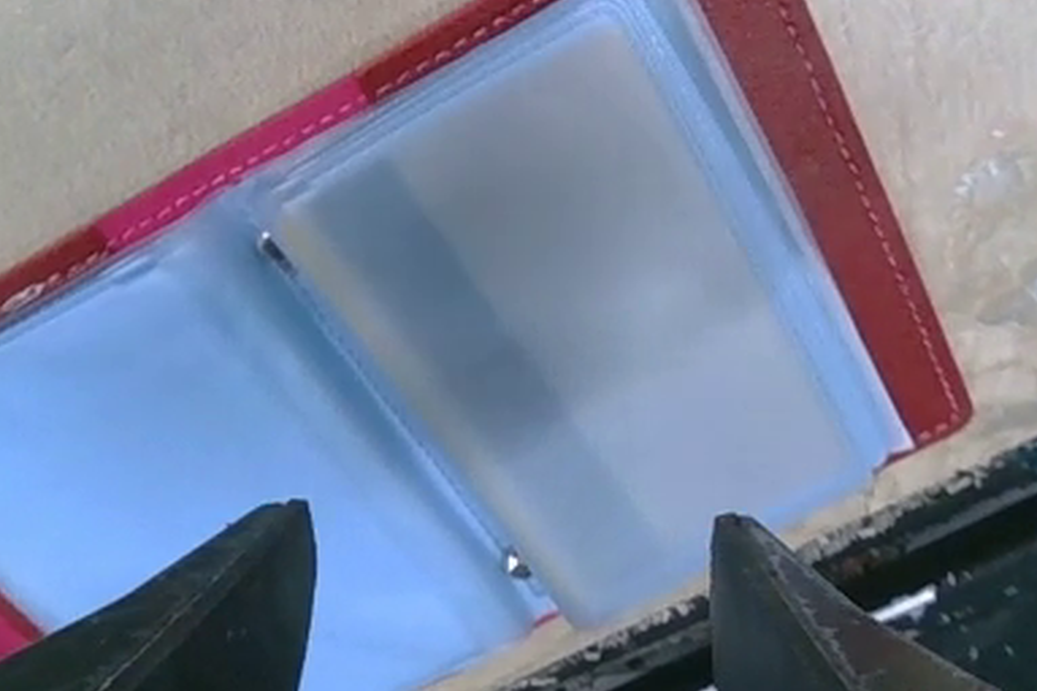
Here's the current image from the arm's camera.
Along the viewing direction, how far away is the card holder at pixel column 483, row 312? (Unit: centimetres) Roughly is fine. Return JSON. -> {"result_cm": 17}
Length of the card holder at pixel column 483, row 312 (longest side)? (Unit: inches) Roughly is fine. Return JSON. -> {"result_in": 6}
